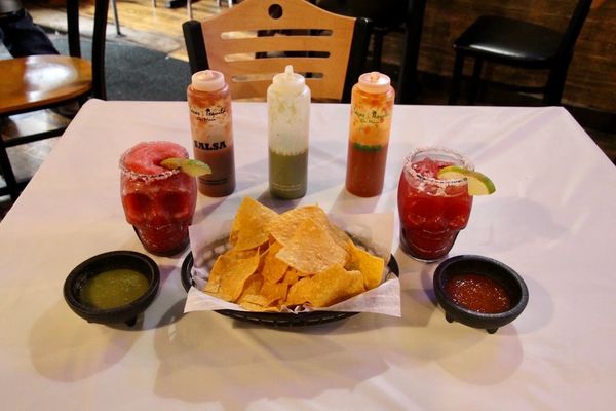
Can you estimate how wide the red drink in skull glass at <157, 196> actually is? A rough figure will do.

89 millimeters.

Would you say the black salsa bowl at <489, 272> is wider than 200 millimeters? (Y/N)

N.

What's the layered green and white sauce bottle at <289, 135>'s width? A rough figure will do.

52 millimeters.

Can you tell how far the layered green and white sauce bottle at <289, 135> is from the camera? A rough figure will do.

1075 millimeters.

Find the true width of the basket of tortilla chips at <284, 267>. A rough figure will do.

125 millimeters.

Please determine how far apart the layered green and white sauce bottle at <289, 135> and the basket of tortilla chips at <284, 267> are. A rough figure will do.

234 millimeters.

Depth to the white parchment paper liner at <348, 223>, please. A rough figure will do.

987 millimeters.

